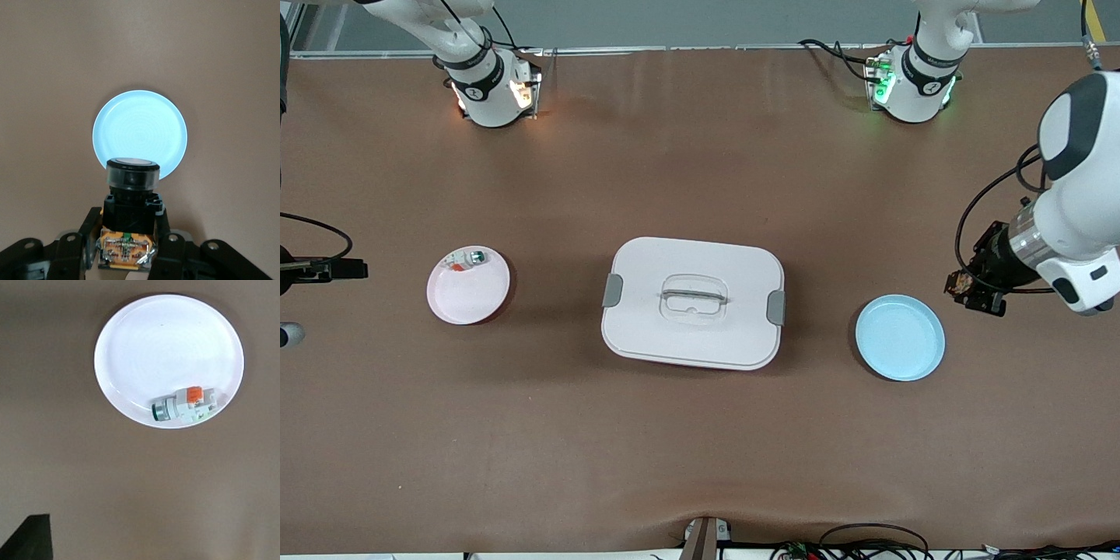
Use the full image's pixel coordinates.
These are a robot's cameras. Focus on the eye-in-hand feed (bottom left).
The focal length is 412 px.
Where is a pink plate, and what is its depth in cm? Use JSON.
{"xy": [165, 344], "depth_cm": 51.2}
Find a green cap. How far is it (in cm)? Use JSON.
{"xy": [180, 404], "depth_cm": 52.0}
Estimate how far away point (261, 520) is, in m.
0.66
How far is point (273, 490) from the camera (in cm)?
62.8
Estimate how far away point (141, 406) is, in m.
0.55
